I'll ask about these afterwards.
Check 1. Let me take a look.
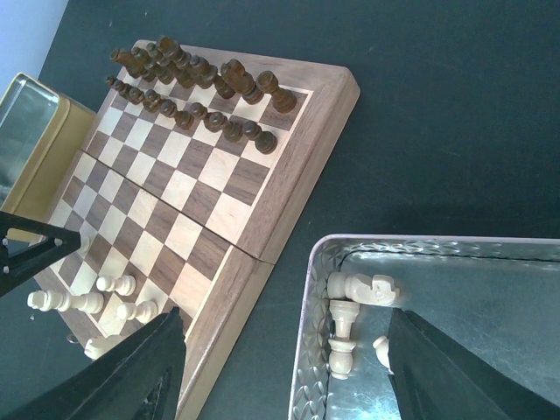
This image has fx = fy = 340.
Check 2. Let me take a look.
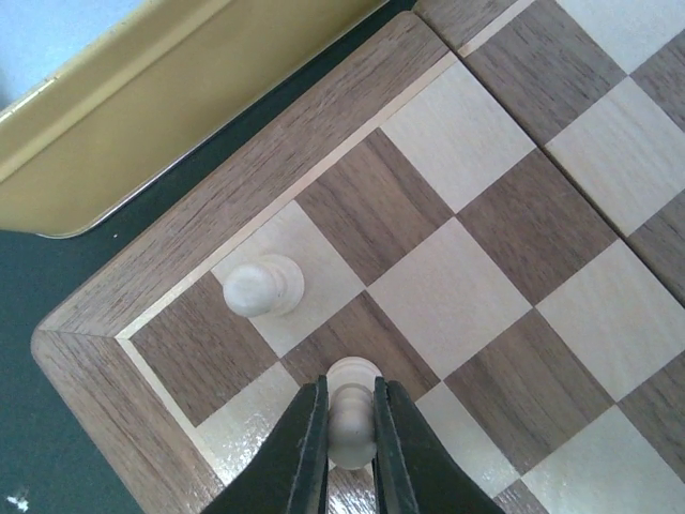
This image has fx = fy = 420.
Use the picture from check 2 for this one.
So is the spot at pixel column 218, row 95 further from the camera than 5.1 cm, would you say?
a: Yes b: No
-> a
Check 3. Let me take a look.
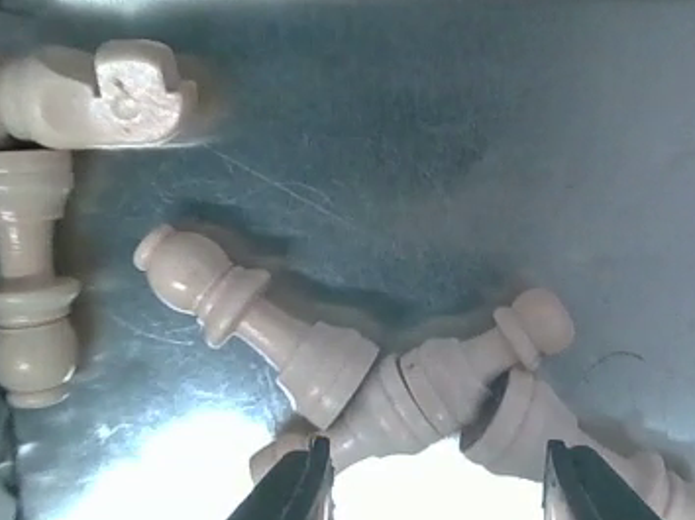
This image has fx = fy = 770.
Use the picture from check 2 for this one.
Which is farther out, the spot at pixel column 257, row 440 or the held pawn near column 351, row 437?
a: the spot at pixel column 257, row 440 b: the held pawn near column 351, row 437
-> a
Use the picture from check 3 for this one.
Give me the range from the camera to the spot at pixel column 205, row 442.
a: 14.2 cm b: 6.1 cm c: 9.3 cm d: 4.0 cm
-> a
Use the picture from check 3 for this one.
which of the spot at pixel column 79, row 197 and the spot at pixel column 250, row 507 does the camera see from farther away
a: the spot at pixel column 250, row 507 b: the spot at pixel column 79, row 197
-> b
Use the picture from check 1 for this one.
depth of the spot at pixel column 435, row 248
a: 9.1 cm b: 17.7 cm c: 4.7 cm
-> b
